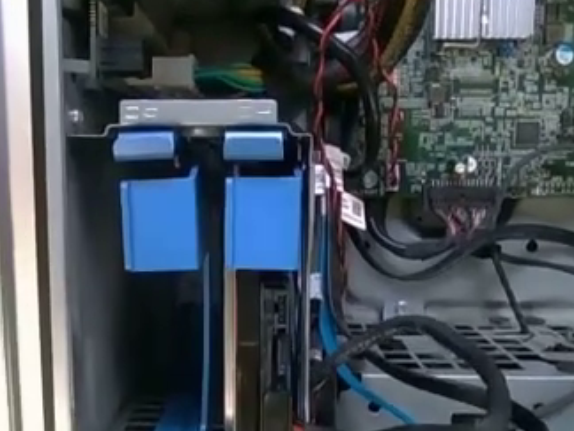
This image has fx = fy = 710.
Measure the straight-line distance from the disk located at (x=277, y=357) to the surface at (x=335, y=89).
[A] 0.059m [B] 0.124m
B
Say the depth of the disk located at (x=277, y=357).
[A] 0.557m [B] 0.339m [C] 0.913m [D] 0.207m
D
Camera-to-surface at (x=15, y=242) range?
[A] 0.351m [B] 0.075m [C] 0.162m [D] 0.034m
A
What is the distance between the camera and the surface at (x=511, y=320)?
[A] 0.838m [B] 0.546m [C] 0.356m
C
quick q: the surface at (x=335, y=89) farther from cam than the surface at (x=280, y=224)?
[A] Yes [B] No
A
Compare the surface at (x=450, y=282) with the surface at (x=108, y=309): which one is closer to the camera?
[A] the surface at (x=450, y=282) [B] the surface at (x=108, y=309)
B
